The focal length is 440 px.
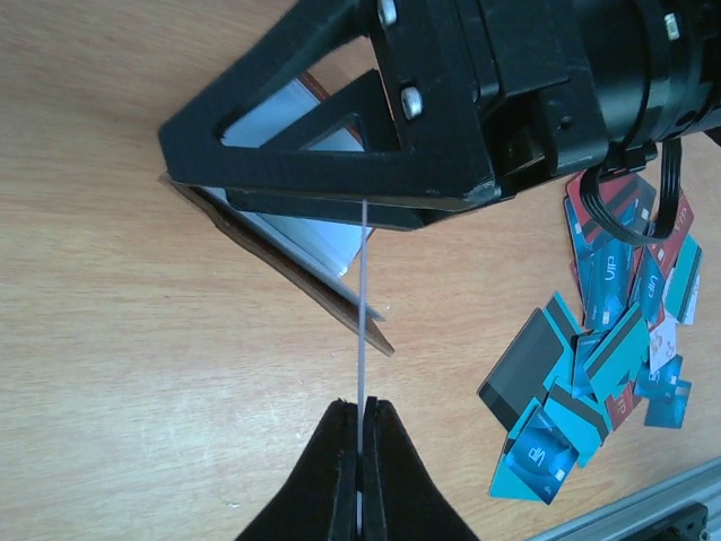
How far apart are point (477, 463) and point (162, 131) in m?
0.31

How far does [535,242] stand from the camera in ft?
1.09

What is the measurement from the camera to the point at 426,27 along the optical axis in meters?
0.09

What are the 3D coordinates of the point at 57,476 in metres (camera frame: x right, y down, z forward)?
(-0.133, 0.090, 0.191)

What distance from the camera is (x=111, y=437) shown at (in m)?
0.20

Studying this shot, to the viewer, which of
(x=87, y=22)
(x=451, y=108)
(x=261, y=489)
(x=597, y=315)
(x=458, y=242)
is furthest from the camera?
(x=597, y=315)

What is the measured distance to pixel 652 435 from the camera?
0.46 meters

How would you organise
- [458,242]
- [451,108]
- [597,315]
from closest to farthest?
1. [451,108]
2. [458,242]
3. [597,315]

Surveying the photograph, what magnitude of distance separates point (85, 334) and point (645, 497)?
1.809 ft

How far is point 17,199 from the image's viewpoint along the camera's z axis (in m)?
0.17

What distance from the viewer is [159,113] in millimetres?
196

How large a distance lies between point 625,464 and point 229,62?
1.635 ft

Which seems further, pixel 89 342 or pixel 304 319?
pixel 304 319

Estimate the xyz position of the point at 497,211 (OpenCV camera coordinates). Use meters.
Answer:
(0.096, -0.041, 0.310)

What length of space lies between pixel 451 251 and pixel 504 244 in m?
0.05

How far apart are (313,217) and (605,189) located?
0.969 feet

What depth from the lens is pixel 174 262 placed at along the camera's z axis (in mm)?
206

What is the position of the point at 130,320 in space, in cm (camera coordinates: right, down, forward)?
(-10.5, 2.3, 19.9)

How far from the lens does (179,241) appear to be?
0.21 meters

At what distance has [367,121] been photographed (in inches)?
6.72

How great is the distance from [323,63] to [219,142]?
0.480 feet

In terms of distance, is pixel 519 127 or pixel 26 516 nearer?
pixel 519 127
